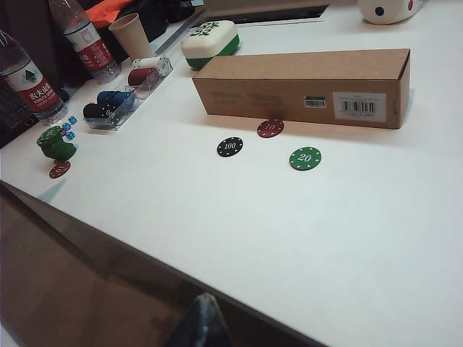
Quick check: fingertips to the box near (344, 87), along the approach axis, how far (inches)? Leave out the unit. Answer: 12.5
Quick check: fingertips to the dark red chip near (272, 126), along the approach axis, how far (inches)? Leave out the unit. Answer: 14.5
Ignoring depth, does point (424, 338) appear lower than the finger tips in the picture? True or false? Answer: true
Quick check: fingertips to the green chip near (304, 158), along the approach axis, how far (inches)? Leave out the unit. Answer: 11.4
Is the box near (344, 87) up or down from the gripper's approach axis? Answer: down
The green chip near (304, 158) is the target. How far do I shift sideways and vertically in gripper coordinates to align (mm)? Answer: 87 to the right, 113 down
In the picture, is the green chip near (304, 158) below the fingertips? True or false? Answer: false
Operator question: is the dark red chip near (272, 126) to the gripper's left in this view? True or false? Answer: false
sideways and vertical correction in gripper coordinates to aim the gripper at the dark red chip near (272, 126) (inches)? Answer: 2.1 to the right, 4.1 down
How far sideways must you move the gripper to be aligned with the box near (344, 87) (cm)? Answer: 12.8 to the right
